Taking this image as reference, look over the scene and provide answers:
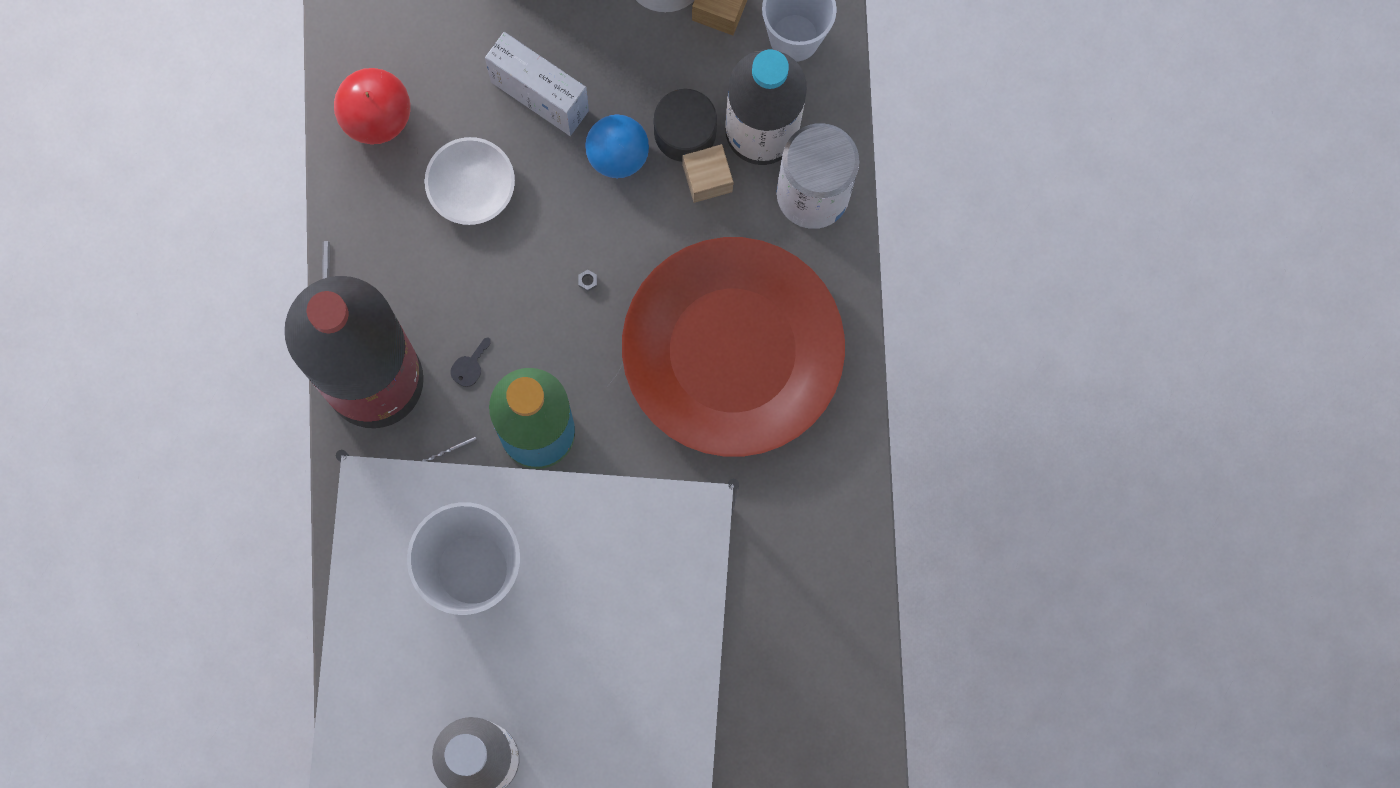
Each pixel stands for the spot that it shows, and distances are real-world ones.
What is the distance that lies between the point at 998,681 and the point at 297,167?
1058 mm

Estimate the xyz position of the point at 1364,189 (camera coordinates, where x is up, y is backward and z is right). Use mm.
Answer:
(253, -3049, 821)

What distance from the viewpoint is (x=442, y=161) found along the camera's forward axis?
2.22 metres

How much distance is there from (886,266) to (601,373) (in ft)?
2.94

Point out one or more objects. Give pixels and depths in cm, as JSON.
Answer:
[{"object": "can", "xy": [817, 175], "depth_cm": 210.6}, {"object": "cup", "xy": [798, 25], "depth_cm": 225.1}]

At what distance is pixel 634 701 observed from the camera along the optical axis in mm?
1975

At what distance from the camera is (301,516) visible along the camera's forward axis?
2.97 meters

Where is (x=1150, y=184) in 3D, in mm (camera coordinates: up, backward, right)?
(259, -3047, 556)

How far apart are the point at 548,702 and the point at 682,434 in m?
0.31

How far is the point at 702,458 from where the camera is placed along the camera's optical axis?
218.8 cm

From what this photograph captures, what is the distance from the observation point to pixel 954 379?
3003mm

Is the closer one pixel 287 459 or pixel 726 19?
pixel 726 19

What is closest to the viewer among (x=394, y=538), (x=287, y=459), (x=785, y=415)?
(x=394, y=538)

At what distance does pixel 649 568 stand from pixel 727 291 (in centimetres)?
32.5

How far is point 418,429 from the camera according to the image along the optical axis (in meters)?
2.19

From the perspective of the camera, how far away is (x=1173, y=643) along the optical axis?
2954 mm

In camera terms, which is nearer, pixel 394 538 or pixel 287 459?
pixel 394 538

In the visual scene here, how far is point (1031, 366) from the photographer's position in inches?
118.39
